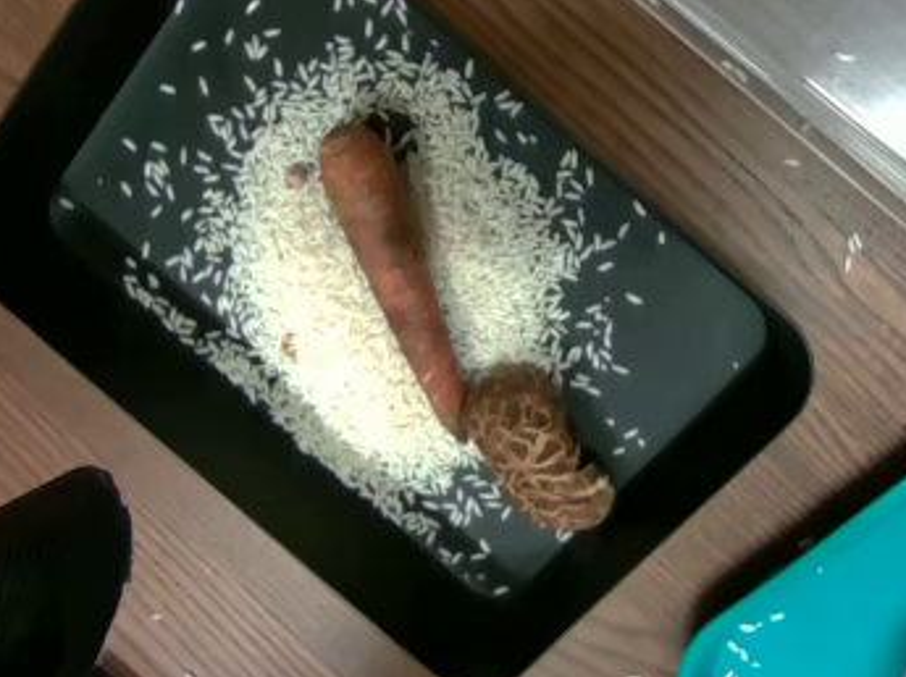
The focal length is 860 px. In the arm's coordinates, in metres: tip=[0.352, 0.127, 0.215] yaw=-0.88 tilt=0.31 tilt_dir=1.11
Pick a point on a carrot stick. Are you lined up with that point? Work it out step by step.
Carrot stick: at (361, 174)
Where the gripper would land: (613, 207)
Offset right in the image ≈ -0.086 m
Offset up in the image ≈ 0.012 m
Image right, in the arm's axes = (cos(yaw), sin(yaw)) = (cos(-0.88), sin(-0.88)) = (0.637, -0.771)
Image up, in the arm's axes = (-sin(yaw), cos(yaw)) = (0.771, 0.637)
Move = offset right · image right + offset up · image up = -0.086 · (0.637, -0.771) + 0.012 · (0.771, 0.637) = (-0.046, 0.074) m
Goal = tip + move = (0.352, 0.127) + (-0.046, 0.074) = (0.306, 0.201) m
Length of the move = √((-0.046)² + 0.074²) = 0.087 m
Lined up (within 0.02 m)? 0.087 ≥ 0.02, so no
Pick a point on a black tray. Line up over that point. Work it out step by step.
Black tray: at (476, 589)
Where the gripper would land: (613, 207)
Offset right in the image ≈ -0.052 m
Offset up in the image ≈ -0.161 m
Image right, in the arm's axes = (cos(yaw), sin(yaw)) = (cos(-0.88), sin(-0.88)) = (0.637, -0.771)
Image up, in the arm's axes = (-sin(yaw), cos(yaw)) = (0.771, 0.637)
Move = offset right · image right + offset up · image up = -0.052 · (0.637, -0.771) + (-0.161) · (0.771, 0.637) = (-0.157, -0.062) m
Goal = tip + move = (0.352, 0.127) + (-0.157, -0.062) = (0.195, 0.065) m
Length of the move = √((-0.157)² + (-0.062)²) = 0.169 m
Lined up before moving (within 0.02 m)? 0.169 ≥ 0.02, so no
